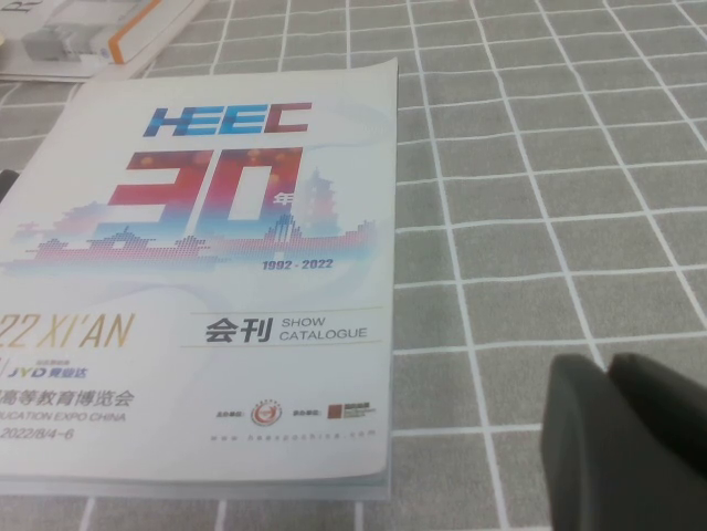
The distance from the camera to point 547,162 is 362 mm.
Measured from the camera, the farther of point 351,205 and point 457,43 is point 457,43.
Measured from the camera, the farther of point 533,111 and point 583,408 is point 533,111.
